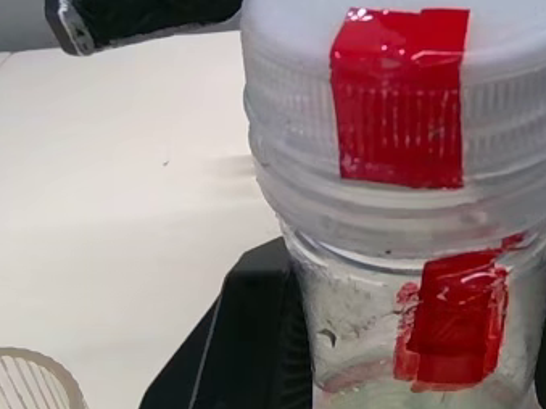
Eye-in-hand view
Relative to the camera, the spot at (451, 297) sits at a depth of 6.4 cm.
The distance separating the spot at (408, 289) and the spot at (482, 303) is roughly 0.8 cm.
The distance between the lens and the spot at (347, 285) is 6.9 cm.
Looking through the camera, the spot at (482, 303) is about 6.5 cm away.
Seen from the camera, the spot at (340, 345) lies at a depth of 7.7 cm.
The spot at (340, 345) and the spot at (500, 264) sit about 2.3 cm from each other.
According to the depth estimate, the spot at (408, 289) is 6.6 cm from the camera.
